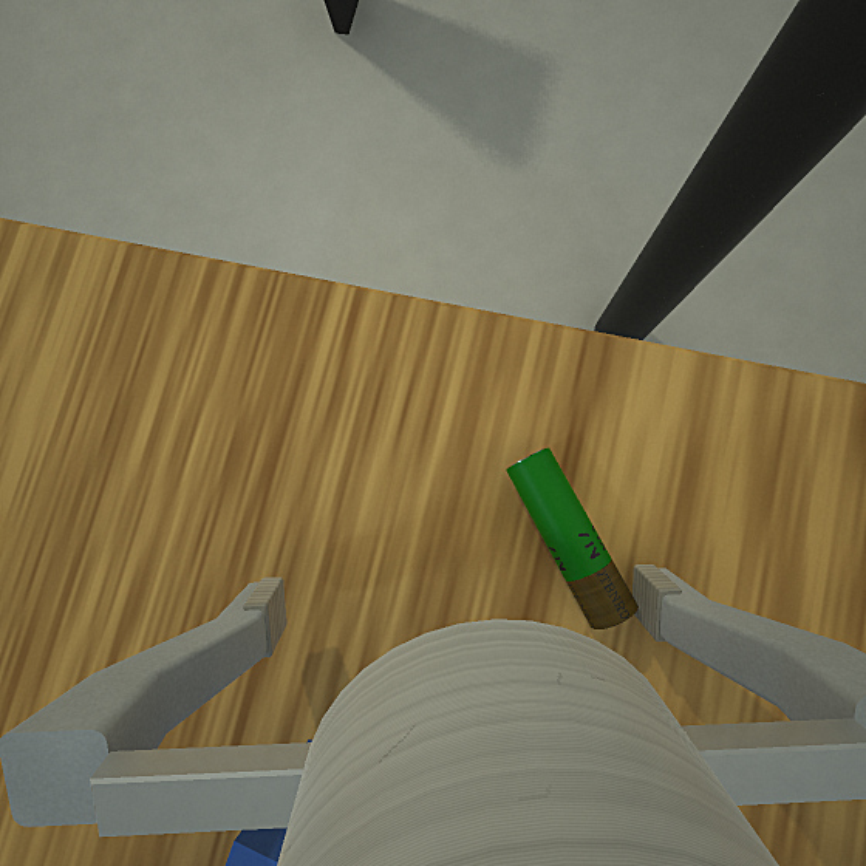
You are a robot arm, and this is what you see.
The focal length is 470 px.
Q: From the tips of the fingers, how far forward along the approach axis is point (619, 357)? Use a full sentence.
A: The approach depth from the fingertips to point (619, 357) is about 2.4 centimeters.
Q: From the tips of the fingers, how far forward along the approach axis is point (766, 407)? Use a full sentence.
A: The approach depth from the fingertips to point (766, 407) is about 1.3 centimeters.
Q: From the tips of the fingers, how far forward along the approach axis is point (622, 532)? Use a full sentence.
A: The approach depth from the fingertips to point (622, 532) is about 0.8 centimeters.
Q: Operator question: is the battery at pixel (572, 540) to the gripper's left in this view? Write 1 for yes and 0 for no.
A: 0
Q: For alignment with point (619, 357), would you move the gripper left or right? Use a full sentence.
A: In this image, point (619, 357) sits on the gripper's right.
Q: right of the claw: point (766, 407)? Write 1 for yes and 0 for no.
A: 1
